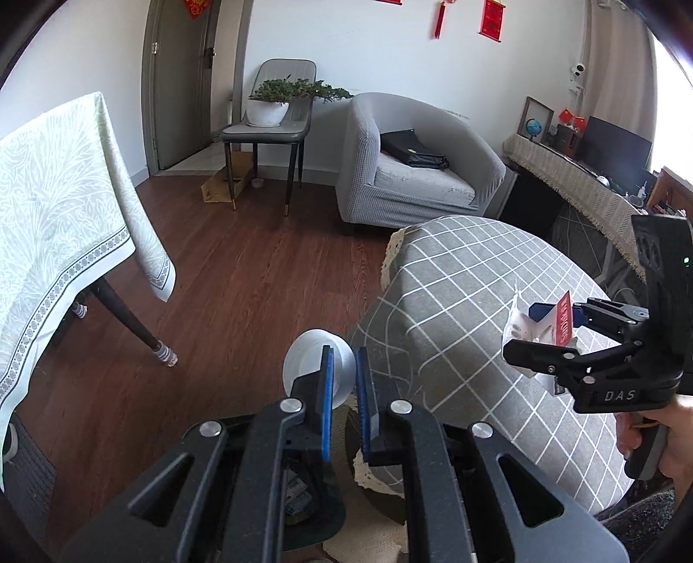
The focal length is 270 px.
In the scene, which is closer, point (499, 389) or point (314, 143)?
point (499, 389)

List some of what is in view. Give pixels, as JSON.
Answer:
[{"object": "cup", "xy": [310, 362]}]

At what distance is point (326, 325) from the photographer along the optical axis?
2.807 feet

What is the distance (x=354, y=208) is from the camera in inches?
42.44

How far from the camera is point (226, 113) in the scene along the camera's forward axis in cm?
230.8

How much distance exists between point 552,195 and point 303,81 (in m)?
1.626

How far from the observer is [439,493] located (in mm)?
41

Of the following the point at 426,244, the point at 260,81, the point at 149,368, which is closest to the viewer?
the point at 426,244

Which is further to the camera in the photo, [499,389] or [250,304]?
[250,304]

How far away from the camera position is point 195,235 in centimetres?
110.6

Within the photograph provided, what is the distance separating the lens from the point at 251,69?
111.9 centimetres

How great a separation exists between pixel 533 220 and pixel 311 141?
1499mm

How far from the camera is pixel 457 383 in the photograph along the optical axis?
182mm

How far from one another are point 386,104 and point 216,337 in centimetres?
135.8

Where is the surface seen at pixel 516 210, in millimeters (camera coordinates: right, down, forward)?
(1074, -480, 1365)

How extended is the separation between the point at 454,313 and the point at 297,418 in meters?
0.202

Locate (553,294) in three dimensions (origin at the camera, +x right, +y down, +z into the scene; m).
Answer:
(0.299, 0.011, 0.294)

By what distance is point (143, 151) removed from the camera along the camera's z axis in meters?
1.428
